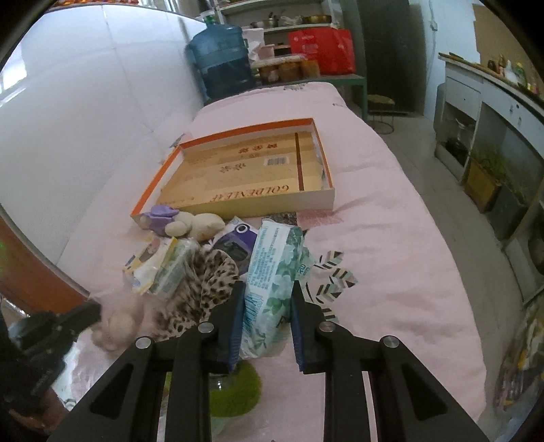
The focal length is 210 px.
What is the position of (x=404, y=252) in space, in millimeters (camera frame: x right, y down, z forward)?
(145, 21, 190)

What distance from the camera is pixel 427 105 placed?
1.400 metres

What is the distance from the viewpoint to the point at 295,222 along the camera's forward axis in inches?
9.72

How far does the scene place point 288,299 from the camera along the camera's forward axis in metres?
0.107

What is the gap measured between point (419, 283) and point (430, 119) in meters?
2.345

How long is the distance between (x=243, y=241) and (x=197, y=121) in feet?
2.064

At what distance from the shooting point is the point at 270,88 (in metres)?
0.666

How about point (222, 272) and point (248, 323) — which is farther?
point (222, 272)

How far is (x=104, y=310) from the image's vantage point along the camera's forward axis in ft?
0.439

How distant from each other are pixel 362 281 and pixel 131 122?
0.591 meters

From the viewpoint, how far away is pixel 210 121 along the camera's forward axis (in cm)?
59.2

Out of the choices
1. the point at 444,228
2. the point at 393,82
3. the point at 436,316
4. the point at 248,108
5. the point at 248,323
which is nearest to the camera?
the point at 248,323

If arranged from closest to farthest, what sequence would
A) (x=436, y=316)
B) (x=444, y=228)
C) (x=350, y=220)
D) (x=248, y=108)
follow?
(x=436, y=316)
(x=350, y=220)
(x=248, y=108)
(x=444, y=228)

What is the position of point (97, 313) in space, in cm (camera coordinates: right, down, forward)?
(-15.2, 7.2, 12.9)

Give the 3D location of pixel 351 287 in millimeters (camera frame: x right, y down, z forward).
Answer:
(78, 51, 182)

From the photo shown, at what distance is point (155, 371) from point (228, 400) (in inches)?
2.80

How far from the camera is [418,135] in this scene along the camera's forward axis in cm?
129.3

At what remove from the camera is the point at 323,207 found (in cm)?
24.5

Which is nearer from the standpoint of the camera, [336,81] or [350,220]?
[350,220]

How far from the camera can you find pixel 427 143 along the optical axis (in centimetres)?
119.4

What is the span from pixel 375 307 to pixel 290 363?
0.294 ft

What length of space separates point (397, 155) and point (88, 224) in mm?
1566

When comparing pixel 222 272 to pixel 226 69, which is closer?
pixel 222 272
